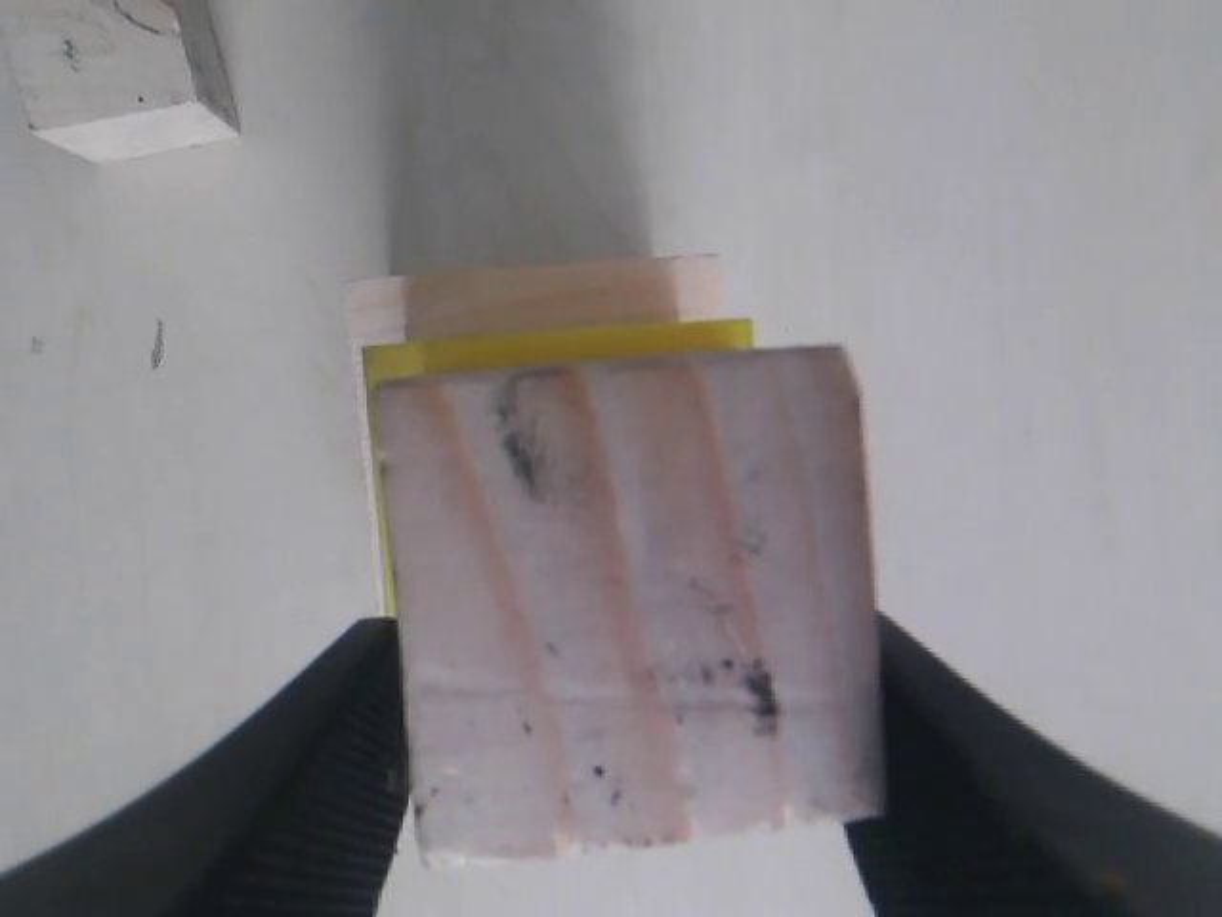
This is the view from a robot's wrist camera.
the smallest bare wood cube located at (113, 73) to the greyish grainy cube located at (631, 602) dist ... 21.8 cm.
further back: the greyish grainy cube located at (631, 602) or the smallest bare wood cube located at (113, 73) ... The smallest bare wood cube.
estimated width of the greyish grainy cube located at (631, 602) ... 5.2 cm.
